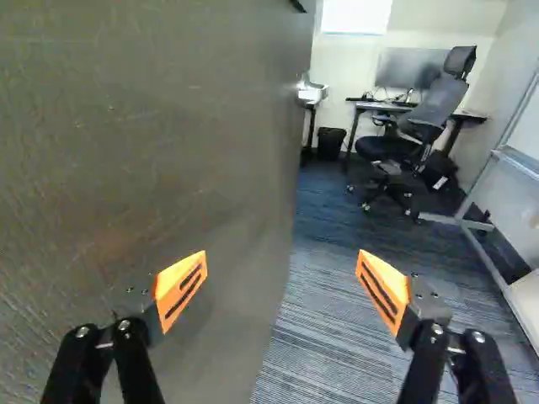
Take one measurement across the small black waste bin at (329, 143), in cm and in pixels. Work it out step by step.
Physical size ≈ 30.7 cm
Edge pixels: (319, 143), (341, 144)
Apparent size = sqrt((341 - 319)^2 + (144 - 143)^2) = 22 px
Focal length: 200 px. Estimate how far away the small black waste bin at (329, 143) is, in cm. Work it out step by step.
Distance = focal length * physical size / apparent size = 200 * 30.7 / 22 = 279.1 cm
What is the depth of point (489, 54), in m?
1.955
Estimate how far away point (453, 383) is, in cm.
80.1
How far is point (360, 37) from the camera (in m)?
2.177
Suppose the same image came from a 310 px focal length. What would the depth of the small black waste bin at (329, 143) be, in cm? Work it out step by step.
Distance = focal length * physical size / apparent size = 310 * 30.7 / 22 = 432.6 cm
